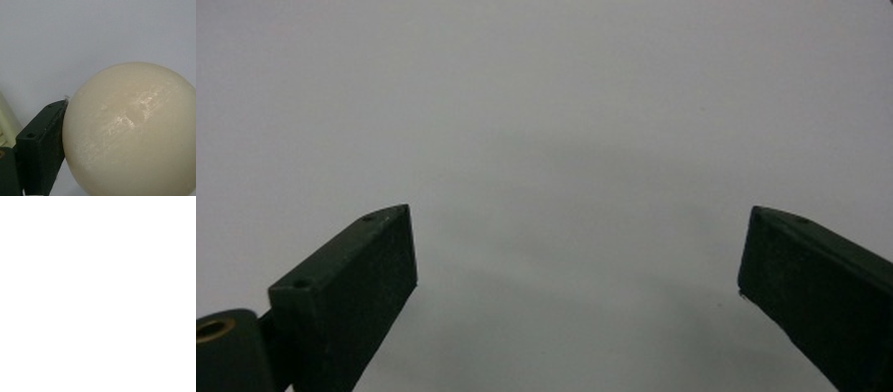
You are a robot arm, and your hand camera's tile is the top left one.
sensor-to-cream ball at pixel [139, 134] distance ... 7.0 centimetres
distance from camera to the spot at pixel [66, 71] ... 23.0 centimetres
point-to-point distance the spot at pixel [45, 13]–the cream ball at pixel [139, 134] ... 26.7 centimetres
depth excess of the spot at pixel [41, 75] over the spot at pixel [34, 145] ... 16.4 centimetres
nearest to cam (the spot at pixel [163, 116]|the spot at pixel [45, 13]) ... the spot at pixel [163, 116]
